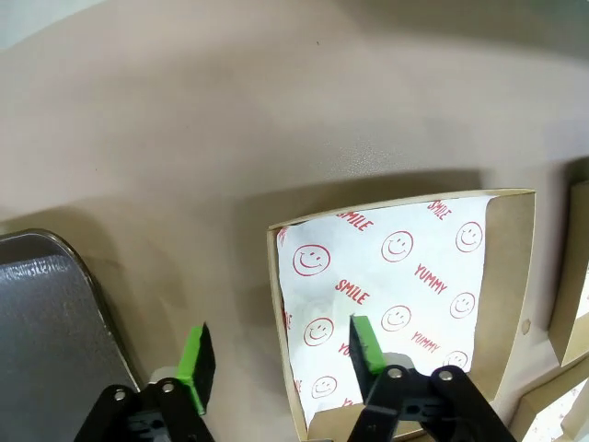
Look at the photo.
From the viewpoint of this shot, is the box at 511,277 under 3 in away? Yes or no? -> No
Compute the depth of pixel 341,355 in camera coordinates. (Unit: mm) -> Somewhere near 183 mm.
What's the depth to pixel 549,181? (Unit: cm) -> I'd estimate 16.8 cm.
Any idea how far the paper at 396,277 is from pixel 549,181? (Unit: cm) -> That's roughly 12.5 cm.
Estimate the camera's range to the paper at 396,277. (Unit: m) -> Around 0.173 m.
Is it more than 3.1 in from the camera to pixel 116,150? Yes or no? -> Yes
